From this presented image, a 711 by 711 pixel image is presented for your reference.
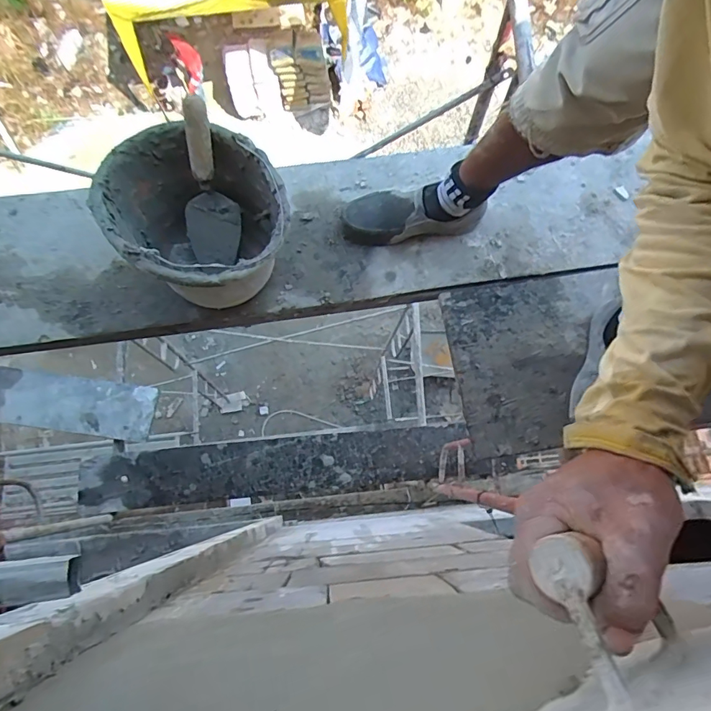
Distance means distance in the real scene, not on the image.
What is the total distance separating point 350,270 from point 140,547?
7.516ft

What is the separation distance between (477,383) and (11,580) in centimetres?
67.7

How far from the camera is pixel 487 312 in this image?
0.842m

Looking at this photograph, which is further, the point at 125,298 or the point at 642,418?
the point at 125,298

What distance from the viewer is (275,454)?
2.468 m

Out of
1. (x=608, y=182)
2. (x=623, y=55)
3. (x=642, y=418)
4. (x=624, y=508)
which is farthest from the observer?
(x=608, y=182)

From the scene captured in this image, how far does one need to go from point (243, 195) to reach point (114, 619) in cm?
67.2

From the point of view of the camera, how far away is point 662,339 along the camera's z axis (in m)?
0.290

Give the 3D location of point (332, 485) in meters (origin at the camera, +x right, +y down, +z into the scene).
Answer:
(-0.125, 0.697, 2.475)

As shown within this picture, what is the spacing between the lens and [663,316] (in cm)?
29.5

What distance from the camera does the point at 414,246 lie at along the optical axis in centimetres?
86.6

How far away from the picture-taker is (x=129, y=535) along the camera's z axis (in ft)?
8.278

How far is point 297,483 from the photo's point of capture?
8.012 ft

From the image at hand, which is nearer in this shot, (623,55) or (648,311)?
(648,311)

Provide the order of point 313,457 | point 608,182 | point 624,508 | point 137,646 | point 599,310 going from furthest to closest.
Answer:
point 313,457, point 608,182, point 599,310, point 137,646, point 624,508

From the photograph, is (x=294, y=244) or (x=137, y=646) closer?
(x=137, y=646)

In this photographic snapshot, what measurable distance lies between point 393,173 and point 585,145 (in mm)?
403

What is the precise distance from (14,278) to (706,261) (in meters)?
1.007

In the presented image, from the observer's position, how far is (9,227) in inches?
34.10

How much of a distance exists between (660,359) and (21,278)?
3.211 ft

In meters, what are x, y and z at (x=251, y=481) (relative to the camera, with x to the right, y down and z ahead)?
(-0.547, 0.664, 2.415)

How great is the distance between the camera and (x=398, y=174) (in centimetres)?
90.9

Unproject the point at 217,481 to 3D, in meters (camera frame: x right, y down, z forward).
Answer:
(-0.719, 0.658, 2.393)
